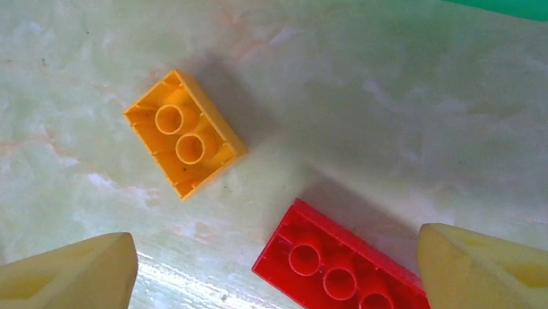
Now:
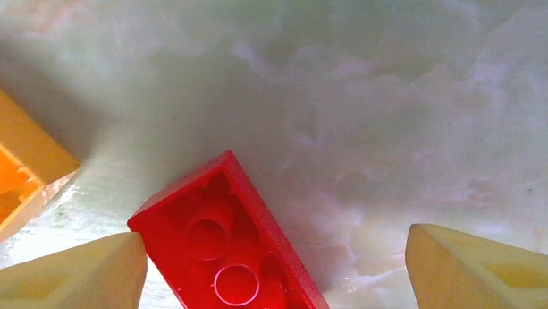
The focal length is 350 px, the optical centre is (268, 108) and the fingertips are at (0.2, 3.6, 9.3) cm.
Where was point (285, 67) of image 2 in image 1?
[401, 101]
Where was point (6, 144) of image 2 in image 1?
[218, 126]
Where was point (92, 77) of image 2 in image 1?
[264, 93]
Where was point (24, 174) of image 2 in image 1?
[227, 147]
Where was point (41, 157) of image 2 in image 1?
[233, 139]
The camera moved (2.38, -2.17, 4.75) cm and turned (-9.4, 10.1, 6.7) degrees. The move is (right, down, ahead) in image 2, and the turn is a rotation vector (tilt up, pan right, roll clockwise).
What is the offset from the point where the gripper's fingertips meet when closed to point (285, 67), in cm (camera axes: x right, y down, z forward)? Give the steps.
In image 1: (401, 101)
Lens distortion: small
Corrected for the turn = (401, 101) rotated by (9.4, -10.1, -6.7) degrees = (331, 33)
Shift in x = 331 - 285 = 46 px
Pixels from centre = 331 - 268 = 63 px
Depth = (focal length * move right - pixels from centre * move ahead) / shift = (350 * 2.38 - 63 * 4.75) / 46 = (833 - 299.25) / 46 = 533.75 / 46 = 11.6 cm
Right of the camera = (x - centre x) * depth / focal length = (285 - 268) * 11.6 / 350 = 0.6 cm
Down from the camera = (y - centre y) * depth / focal length = (67 - 108) * 11.6 / 350 = -1.4 cm
From the fingertips = (right, down, depth) - fingertips = (0.6, -1.4, 11.6) - (0.2, 3.6, 9.3) = (0.4, -5.0, 2.3) cm
Would the fingertips close on that exact spot? no
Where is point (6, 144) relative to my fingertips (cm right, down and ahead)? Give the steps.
In image 1: (218, 126)
Lens distortion: small
Corrected for the turn = (218, 126) rotated by (9.4, -10.1, -6.7) degrees = (152, 78)
Shift in x = 152 - 6 = 146 px
Pixels from centre = 152 - 268 = -116 px
Depth = (focal length * move right - pixels from centre * move ahead) / shift = (350 * 2.38 - (-116) * 4.75) / 146 = (833 - (-551)) / 146 = 1384 / 146 = 9.5 cm
Right of the camera = (x - centre x) * depth / focal length = (6 - 268) * 9.5 / 350 = -7.1 cm
Down from the camera = (y - centre y) * depth / focal length = (144 - 108) * 9.5 / 350 = 1.0 cm
From the fingertips = (right, down, depth) - fingertips = (-7.1, 1.0, 9.5) - (0.2, 3.6, 9.3) = (-7.3, -2.6, 0.2) cm
Would the fingertips close on that exact spot? no
